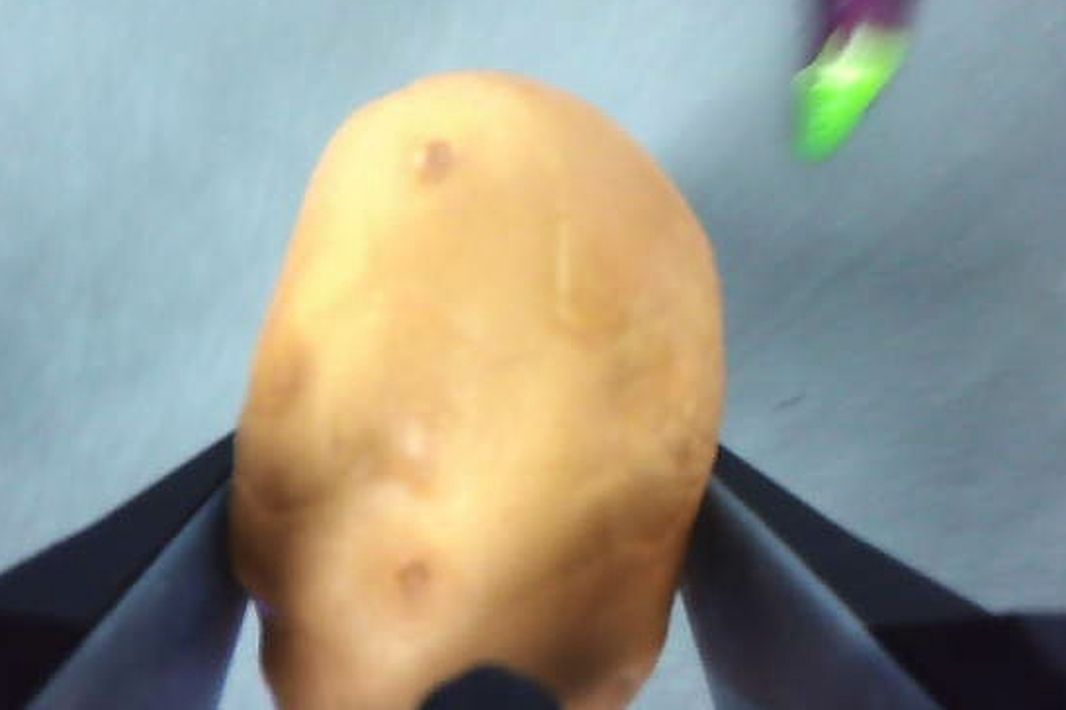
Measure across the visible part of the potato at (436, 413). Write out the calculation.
Real size ~ 5.2 cm
Endpoints: (253, 372), (707, 476)
Size in pixels = sqrt((707 - 253)**2 + (476 - 372)**2) = 466 px
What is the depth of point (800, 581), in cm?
8.9
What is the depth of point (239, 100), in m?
0.286
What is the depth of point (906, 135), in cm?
28.3
